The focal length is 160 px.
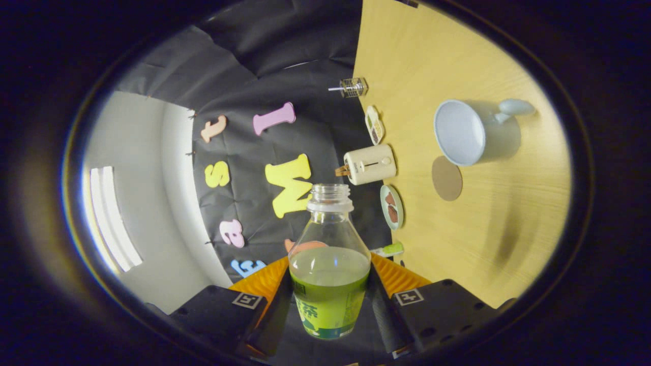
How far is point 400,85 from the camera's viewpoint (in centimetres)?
37.4

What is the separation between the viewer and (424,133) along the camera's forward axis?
37.0 cm

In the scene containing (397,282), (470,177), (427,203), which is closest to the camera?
(397,282)

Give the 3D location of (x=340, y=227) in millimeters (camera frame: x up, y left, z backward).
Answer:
(-32, -7, -108)

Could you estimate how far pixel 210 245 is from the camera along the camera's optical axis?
1.032 m

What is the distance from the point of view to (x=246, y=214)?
0.954 meters

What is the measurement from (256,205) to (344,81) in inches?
36.44

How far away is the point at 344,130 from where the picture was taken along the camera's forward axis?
83.9 cm

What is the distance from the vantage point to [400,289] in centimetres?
7.4

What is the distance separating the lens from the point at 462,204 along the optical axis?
0.855 feet

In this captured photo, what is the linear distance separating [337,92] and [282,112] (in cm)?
36.2

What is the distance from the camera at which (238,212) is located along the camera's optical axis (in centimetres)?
95.9

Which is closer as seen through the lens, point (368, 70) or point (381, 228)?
point (368, 70)

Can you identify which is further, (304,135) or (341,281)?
(304,135)

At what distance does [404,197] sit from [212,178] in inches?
48.20

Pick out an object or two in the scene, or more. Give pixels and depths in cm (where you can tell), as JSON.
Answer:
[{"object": "cup", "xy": [473, 133]}, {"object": "table", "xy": [457, 244], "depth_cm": 26.8}, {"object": "coaster", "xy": [447, 178], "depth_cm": 31.4}, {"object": "bottle", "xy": [329, 264], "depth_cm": 9.7}]

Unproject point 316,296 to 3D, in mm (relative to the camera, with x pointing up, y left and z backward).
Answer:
(-92, 10, -92)

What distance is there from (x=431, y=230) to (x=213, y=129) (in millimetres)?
1487
